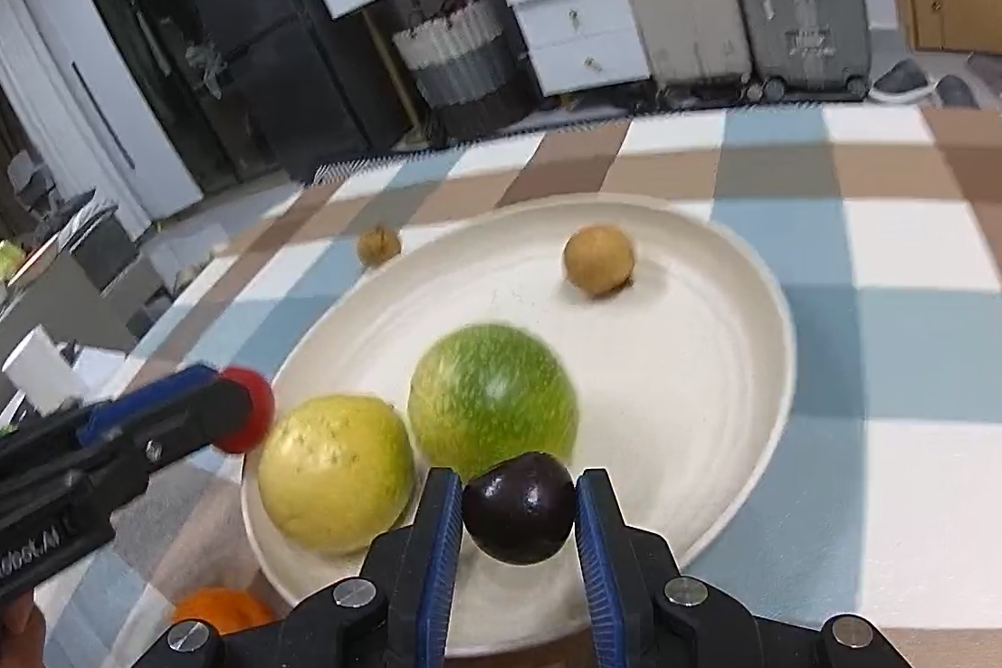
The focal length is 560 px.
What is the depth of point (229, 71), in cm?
191.1
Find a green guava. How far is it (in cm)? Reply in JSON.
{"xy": [491, 403], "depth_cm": 14.1}
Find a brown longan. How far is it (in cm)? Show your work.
Pixel: (596, 262)
Edges: (599, 224), (599, 299)
Size in pixels = 299 - 224 = 75 px
True size ~ 2.9 cm
Depth = focal length * true size / size in pixels = 560 * 2.9 / 75 = 21.7 cm
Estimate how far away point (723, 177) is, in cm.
26.5
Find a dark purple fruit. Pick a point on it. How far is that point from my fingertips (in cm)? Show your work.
Where the fingertips would meet: at (521, 507), depth ~ 12.9 cm
Dark purple fruit: at (519, 509), depth ~ 11.3 cm
Ahead = object depth - fingertip depth = 11.3 - 12.9 = -1.6 cm
Right of the fingertips ~ -0.1 cm
Down from the fingertips ~ -0.4 cm
Straight-line distance = sqrt(ahead**2 + right**2 + down**2) = sqrt((-1.6)**2 + (-0.1)**2 + (-0.4)**2) = 1.7 cm
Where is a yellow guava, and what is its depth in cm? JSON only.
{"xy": [336, 475], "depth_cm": 14.7}
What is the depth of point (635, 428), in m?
0.172
